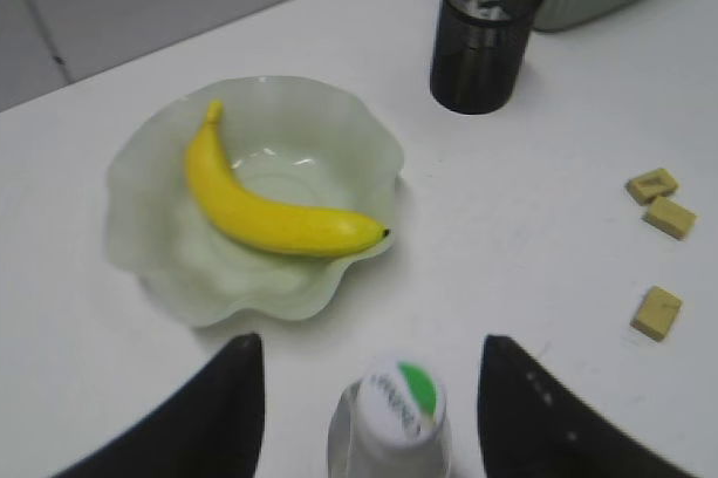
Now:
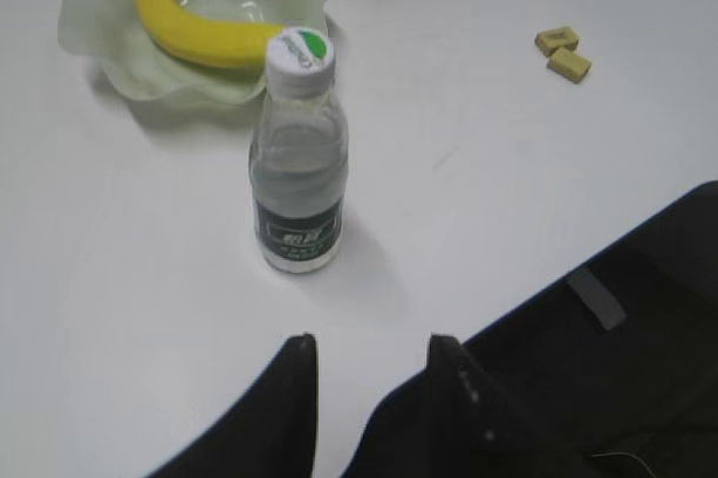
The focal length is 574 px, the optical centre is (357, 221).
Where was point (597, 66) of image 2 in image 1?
[701, 214]
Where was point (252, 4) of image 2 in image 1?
[310, 161]
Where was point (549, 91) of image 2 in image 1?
[650, 253]
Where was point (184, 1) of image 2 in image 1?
[237, 163]
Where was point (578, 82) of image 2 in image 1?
[680, 238]
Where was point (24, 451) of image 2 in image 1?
out of view
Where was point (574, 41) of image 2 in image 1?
[672, 187]
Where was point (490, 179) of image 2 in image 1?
[595, 379]
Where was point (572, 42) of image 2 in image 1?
[670, 189]
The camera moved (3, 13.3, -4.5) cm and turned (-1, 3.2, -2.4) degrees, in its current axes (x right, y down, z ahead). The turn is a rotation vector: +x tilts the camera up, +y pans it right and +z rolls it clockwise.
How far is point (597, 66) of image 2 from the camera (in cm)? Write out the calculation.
In image 1: (701, 214)
Lens distortion: small
Corrected for the turn = (701, 214) rotated by (1, -3.2, 2.4) degrees = (659, 218)
Disparity in y = 218 - 66 = 152 px
Pixels from centre = 218 - 221 = -3 px
Depth = (focal length · move down - pixels from centre · move ahead) / disparity = (574 · 13.3 - (-3) · (-4.5)) / 152 = (7634.2 - 13.5) / 152 = 7620.7 / 152 = 50.1 cm
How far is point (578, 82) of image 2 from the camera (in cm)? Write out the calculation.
In image 1: (680, 238)
Lens distortion: small
Corrected for the turn = (680, 238) rotated by (1, -3.2, 2.4) degrees = (638, 240)
Disparity in y = 240 - 82 = 158 px
Pixels from centre = 240 - 221 = 19 px
Depth = (focal length · move down - pixels from centre · move ahead) / disparity = (574 · 13.3 - 19 · (-4.5)) / 158 = (7634.2 - (-85.5)) / 158 = 7719.7 / 158 = 48.9 cm
